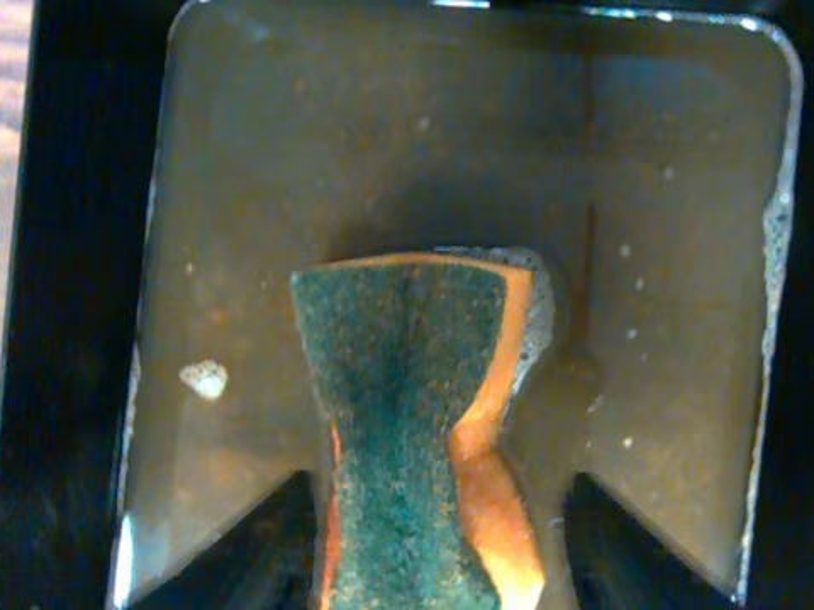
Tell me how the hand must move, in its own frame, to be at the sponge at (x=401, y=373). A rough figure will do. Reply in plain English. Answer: 1 cm left, 1 cm up and 2 cm forward in the gripper frame.
